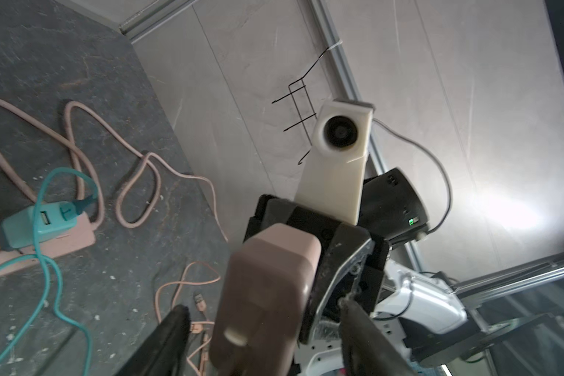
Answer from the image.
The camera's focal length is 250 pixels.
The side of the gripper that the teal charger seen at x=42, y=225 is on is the left.
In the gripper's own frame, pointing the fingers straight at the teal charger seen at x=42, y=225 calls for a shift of 20 cm left and 4 cm down.
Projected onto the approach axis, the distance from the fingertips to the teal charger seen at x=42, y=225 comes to 12 cm.
